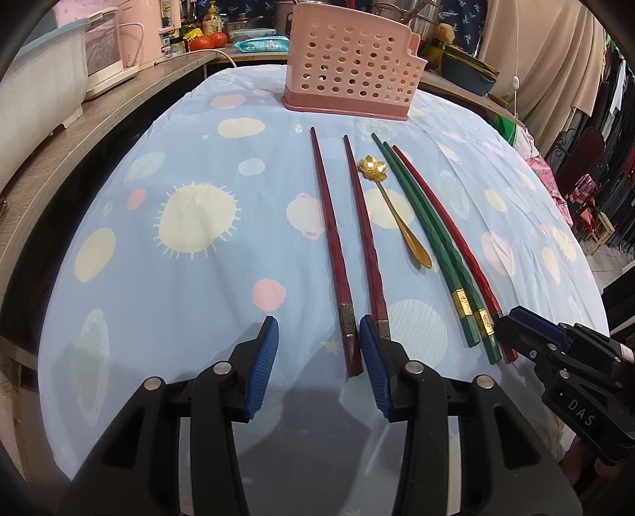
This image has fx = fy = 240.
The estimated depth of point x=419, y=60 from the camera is 22.6 cm.
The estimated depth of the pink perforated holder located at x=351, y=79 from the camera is 24.3 cm.
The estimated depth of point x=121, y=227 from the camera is 14.2 cm.
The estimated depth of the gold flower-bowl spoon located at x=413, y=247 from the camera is 16.1 cm.
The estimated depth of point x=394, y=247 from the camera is 16.4 cm.
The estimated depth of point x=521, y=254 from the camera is 18.2 cm.
